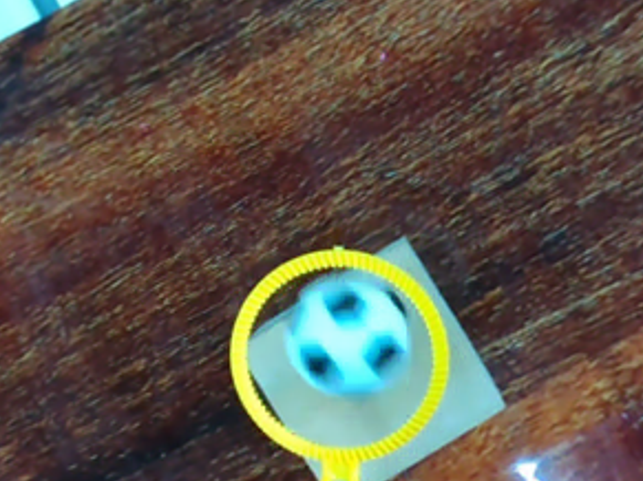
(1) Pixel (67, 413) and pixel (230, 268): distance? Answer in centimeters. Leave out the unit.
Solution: 8.2
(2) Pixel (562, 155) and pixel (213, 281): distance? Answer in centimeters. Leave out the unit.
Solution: 13.3
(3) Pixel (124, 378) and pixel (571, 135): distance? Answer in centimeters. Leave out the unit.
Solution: 18.4
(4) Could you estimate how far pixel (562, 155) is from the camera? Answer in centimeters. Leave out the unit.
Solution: 35.3
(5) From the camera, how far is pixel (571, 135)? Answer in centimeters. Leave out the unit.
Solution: 35.2
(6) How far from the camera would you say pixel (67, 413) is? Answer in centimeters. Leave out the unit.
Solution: 36.9
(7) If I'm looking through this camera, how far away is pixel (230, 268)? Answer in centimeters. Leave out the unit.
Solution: 36.2
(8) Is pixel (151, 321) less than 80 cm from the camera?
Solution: yes
